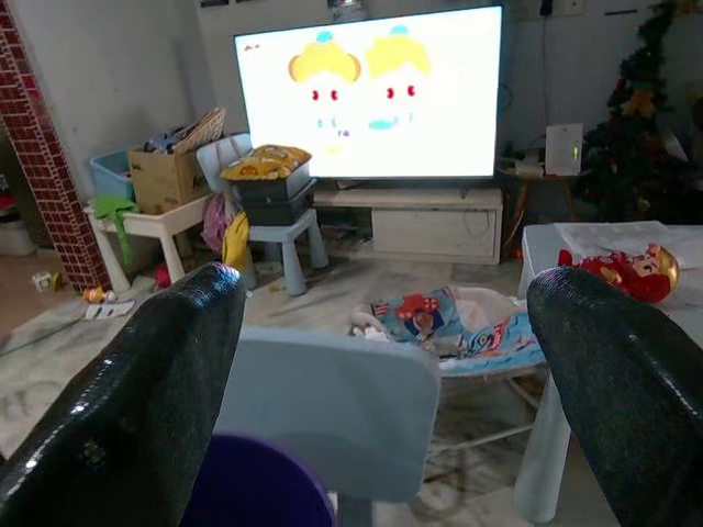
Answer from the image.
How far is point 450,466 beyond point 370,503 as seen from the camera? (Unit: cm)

Point 450,466 sits 54.0 cm further back.

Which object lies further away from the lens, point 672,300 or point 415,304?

Point 415,304, I'd say.

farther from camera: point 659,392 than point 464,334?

No

